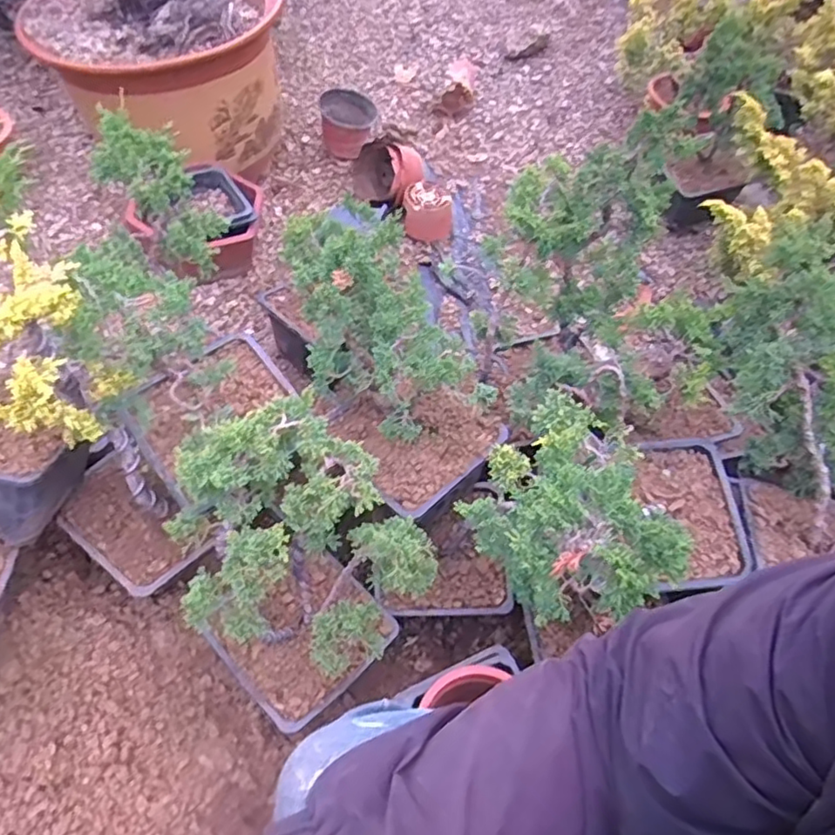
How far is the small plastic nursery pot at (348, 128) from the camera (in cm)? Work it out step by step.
Endpoints: (348, 88), (348, 160)
Physical size ≈ 16.8 cm
Size in pixels = 160 - 88 = 72 px
Focal length ≈ 630 px
Distance = focal length · physical size / size in pixels = 630 · 16.8 / 72 = 147.0 cm
